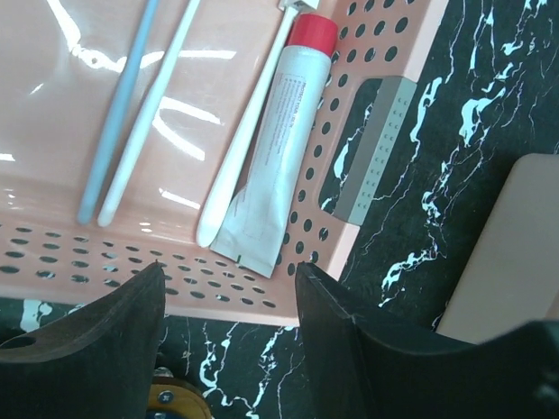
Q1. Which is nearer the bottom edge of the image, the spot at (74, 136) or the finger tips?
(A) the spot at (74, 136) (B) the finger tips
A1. B

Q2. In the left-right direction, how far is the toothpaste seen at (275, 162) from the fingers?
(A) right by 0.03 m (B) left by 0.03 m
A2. A

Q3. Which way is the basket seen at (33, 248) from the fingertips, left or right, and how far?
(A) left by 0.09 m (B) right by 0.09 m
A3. A

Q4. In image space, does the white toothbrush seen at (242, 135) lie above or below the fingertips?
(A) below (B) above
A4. B

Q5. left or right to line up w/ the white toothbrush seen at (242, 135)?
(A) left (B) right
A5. B

